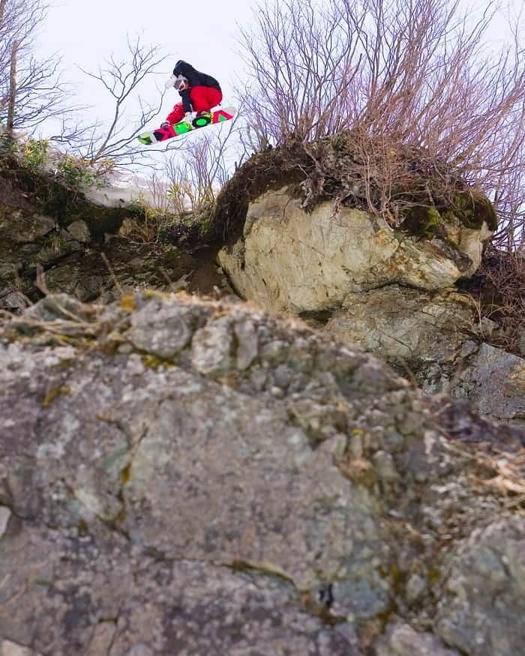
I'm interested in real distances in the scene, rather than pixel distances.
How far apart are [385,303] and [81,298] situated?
434 cm

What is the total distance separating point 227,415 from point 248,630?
954 millimetres

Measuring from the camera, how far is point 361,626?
2.35 m

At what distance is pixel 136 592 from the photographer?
2.46m

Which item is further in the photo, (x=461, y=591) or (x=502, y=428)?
(x=502, y=428)

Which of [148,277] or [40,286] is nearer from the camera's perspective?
[40,286]

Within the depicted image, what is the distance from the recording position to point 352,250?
6664 millimetres

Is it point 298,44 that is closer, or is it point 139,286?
point 298,44

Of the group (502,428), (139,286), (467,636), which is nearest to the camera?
(467,636)

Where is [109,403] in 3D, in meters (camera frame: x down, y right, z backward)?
(0.39, -0.79, -2.79)

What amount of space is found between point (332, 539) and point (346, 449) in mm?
429

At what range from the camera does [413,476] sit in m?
2.68

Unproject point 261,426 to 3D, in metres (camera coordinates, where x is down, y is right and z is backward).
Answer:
(0.49, -0.01, -2.68)

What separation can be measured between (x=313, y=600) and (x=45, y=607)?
121 centimetres

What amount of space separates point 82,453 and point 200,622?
3.19ft

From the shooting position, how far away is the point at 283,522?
2.51 meters

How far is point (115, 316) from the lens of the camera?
3.09 m

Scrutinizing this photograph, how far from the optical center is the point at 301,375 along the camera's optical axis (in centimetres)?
290

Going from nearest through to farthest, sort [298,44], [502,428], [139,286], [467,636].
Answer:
[467,636] < [502,428] < [298,44] < [139,286]

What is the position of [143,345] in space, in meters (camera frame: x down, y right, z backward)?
(0.10, -0.65, -2.96)

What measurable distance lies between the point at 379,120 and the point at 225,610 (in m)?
5.73

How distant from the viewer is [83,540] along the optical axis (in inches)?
101

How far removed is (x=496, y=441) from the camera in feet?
9.21
